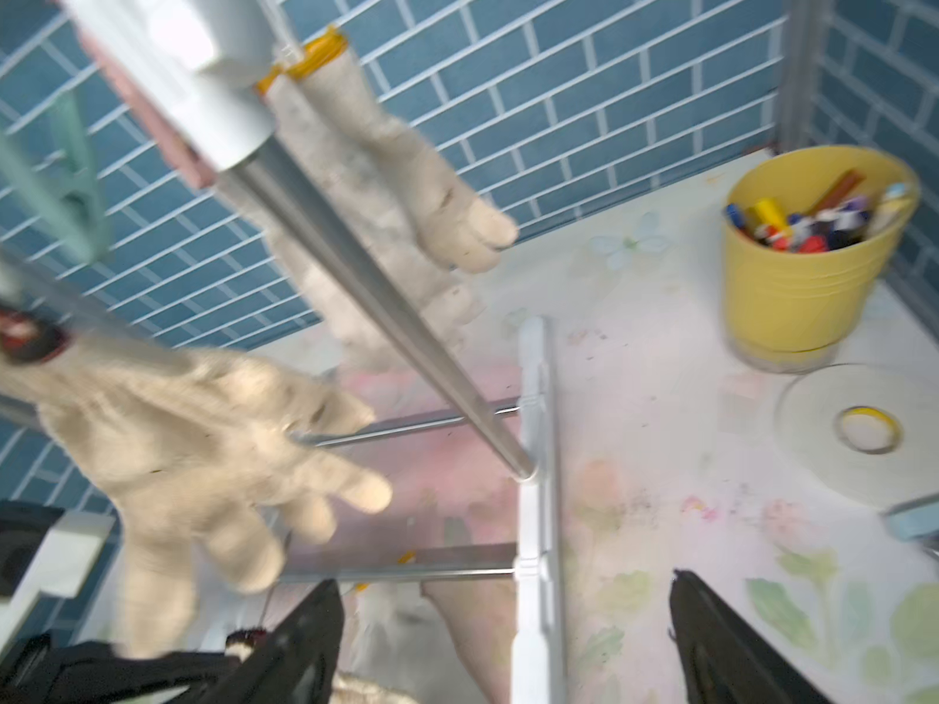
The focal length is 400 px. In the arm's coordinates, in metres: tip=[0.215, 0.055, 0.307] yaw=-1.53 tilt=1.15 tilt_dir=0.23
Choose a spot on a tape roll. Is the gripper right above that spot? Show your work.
Tape roll: at (867, 430)
Going straight down, the gripper lands at: (643, 659)
Gap right in the image ~ 0.213 m
Gap up in the image ~ 0.147 m
Image right, in the arm's axes = (cos(yaw), sin(yaw)) = (cos(-1.53), sin(-1.53)) = (0.041, -0.999)
Image up, in the arm's axes = (-sin(yaw), cos(yaw)) = (0.999, 0.041)
Move = gap right * image right + gap up * image up = 0.213 * (0.041, -0.999) + 0.147 * (0.999, 0.041) = (0.156, -0.207) m
New position = tip + move = (0.215, 0.055) + (0.156, -0.207) = (0.371, -0.152) m
Length of the move = sqrt(0.156**2 + (-0.207)**2) = 0.259 m
Lined up (within 0.02 m)? 0.259 >= 0.02, so no
